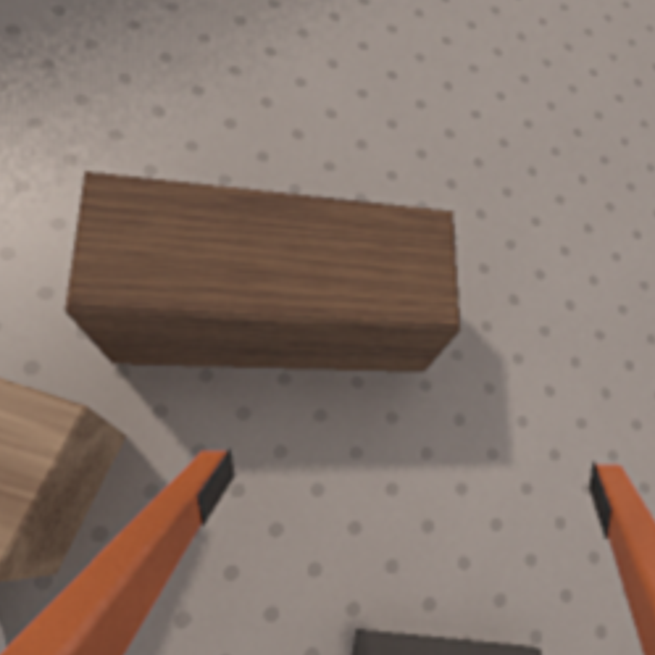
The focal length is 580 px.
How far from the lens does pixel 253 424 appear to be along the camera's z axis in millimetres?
202

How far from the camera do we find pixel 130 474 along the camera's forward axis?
0.194 m

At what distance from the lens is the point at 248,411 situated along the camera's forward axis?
204 millimetres

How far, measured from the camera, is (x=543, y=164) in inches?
9.91

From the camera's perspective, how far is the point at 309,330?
171mm

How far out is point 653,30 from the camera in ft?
0.950

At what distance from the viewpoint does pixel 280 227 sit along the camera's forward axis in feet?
0.569

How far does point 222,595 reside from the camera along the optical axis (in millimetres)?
183

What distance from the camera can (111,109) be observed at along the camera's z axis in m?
0.240
